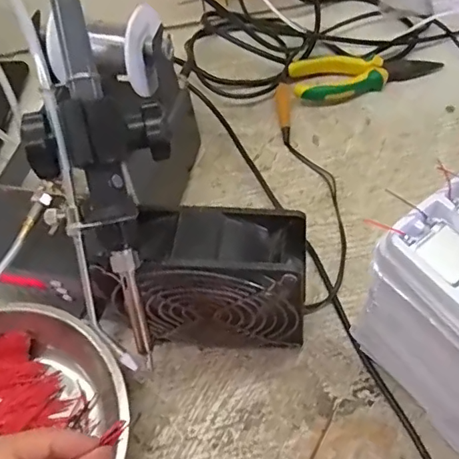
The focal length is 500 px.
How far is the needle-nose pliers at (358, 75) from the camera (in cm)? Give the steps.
Edge pixels: (288, 67), (442, 67)
Actual span across the line of sight ~ 15.6 cm
Span in pixels = 442 - 288 = 154 px
Distance from the camera = focal length * actual span / span in pixels = 500 * 15.6 / 154 = 50.6 cm
